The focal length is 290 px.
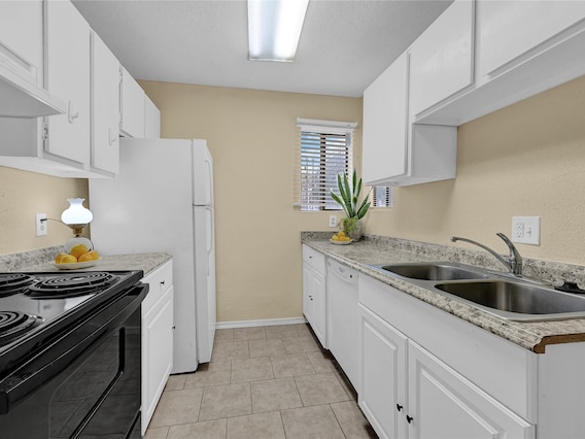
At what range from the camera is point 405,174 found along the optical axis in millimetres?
1752

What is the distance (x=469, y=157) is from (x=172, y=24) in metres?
2.10

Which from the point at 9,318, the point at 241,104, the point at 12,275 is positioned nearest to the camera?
the point at 9,318

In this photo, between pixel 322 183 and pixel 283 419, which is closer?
pixel 283 419

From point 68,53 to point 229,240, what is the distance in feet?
6.42

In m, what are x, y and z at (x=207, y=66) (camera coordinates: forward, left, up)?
(2.52, 0.74, 1.33)

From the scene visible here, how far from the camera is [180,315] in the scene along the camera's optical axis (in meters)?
2.14

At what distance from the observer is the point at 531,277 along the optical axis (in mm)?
1255

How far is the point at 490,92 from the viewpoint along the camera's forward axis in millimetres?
1289

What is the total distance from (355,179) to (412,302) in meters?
2.04

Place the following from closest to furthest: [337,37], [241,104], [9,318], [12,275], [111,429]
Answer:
[9,318] → [111,429] → [12,275] → [337,37] → [241,104]

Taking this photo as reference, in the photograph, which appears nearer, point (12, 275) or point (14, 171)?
point (12, 275)

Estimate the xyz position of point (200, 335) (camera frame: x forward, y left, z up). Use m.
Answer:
(2.21, 0.70, -0.88)

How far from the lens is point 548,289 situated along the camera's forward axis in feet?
3.52

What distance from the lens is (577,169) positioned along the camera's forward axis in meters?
1.13

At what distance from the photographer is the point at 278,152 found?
306cm

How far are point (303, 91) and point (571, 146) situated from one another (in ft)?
7.80

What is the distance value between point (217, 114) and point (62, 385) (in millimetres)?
2684

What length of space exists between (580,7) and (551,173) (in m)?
0.64

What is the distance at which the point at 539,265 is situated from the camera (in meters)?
1.24

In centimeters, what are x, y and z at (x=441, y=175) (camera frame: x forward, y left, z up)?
(177, -91, 27)

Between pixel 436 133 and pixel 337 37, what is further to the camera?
pixel 337 37

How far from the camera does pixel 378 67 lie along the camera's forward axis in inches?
101
